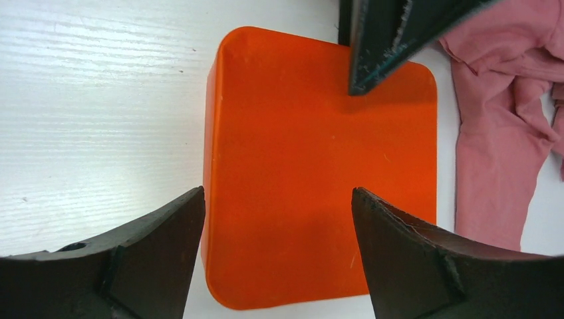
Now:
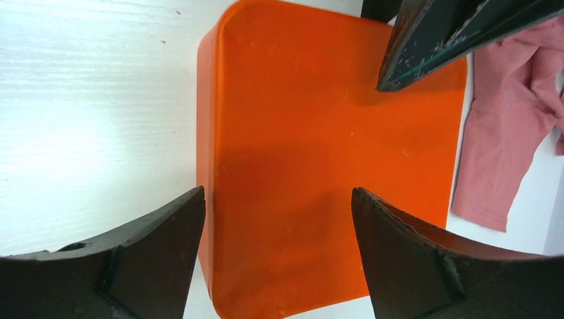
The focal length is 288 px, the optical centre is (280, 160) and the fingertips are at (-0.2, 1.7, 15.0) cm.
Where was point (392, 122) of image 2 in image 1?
[372, 129]
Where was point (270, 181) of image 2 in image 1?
[264, 181]
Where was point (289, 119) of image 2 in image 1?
[278, 123]
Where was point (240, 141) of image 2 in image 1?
[236, 142]
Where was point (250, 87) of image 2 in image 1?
[244, 94]
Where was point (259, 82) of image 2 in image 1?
[251, 90]
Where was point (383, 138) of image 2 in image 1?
[365, 144]
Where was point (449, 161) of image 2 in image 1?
[431, 170]
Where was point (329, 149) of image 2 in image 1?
[316, 153]
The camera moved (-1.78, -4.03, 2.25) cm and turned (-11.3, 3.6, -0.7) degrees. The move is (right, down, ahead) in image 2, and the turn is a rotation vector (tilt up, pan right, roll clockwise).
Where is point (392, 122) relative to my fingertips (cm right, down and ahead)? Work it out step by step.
Match in image 1: (372, 129)
Lens distortion: small
Without the rotation = (372, 129) rotated by (11.3, -3.6, 0.7) degrees = (356, 72)
Parallax in y = 72 - 122 = -50 px
Pixels from centre = 72 - 160 = -88 px
Depth = (focal length * move down - pixels from centre * move ahead) / parallax = (288 * (-4.03) - (-88) * 2.25) / (-50) = (-1160.64 - (-198)) / (-50) = -962.64 / (-50) = 19.3 cm
Right of the camera = (x - centre x) * depth / focal length = (392 - 280) * 19.3 / 288 = 7.5 cm
Down from the camera = (y - centre y) * depth / focal length = (122 - 160) * 19.3 / 288 = -2.5 cm
Offset = (right, down, depth) - fingertips = (7.5, -2.5, 19.3) - (-0.2, 1.7, 15.0) = (7.7, -4.2, 4.3) cm
Between the fingers? no
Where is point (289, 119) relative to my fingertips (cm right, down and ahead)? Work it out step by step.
Match in image 1: (278, 123)
Lens distortion: small
Without the rotation = (278, 123) rotated by (11.3, -3.6, 0.7) degrees = (260, 63)
Parallax in y = 63 - 119 = -56 px
Pixels from centre = 63 - 160 = -97 px
Depth = (focal length * move down - pixels from centre * move ahead) / parallax = (288 * (-4.03) - (-97) * 2.25) / (-56) = (-1160.64 - (-218.25)) / (-56) = -942.39 / (-56) = 16.8 cm
Right of the camera = (x - centre x) * depth / focal length = (289 - 280) * 16.8 / 288 = 0.5 cm
Down from the camera = (y - centre y) * depth / focal length = (119 - 160) * 16.8 / 288 = -2.4 cm
Offset = (right, down, depth) - fingertips = (0.5, -2.4, 16.8) - (-0.2, 1.7, 15.0) = (0.7, -4.1, 1.8) cm
Between the fingers? no
